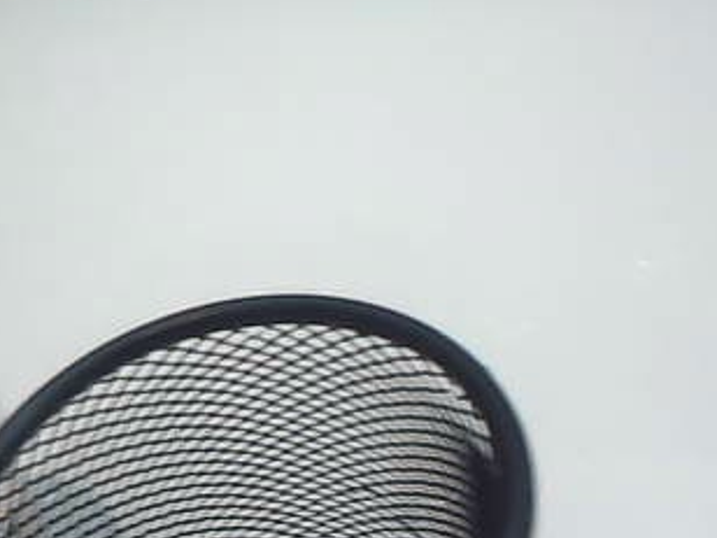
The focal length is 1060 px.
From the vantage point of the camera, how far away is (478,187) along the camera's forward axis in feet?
1.292

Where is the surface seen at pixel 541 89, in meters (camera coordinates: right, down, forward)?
(0.075, -0.074, 0.443)

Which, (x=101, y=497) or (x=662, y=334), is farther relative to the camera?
(x=662, y=334)

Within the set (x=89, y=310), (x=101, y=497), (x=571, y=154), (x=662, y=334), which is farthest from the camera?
(x=571, y=154)

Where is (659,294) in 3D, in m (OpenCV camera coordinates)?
(0.091, 0.007, 0.333)

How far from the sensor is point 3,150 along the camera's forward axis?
47.6cm

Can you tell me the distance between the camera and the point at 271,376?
0.201m

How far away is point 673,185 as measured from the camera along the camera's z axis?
14.86 inches

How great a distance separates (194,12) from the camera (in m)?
0.570

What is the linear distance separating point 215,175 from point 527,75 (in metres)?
0.140

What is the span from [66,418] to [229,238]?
213 mm

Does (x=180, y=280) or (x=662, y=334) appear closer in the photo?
(x=662, y=334)

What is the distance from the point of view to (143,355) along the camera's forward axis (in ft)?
0.626

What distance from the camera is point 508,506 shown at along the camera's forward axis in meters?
0.155

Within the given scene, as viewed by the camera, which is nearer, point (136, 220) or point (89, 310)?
point (89, 310)

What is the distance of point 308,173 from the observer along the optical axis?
0.419m

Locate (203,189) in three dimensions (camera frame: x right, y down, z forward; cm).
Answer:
(-6.2, -3.2, 42.1)

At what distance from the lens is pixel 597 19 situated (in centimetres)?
48.5

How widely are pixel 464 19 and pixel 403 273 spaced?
0.194 meters

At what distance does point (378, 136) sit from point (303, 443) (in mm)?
245

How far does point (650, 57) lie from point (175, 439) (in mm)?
318

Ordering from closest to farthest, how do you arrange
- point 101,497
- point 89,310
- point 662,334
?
point 101,497 → point 662,334 → point 89,310

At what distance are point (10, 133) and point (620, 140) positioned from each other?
27.6 centimetres
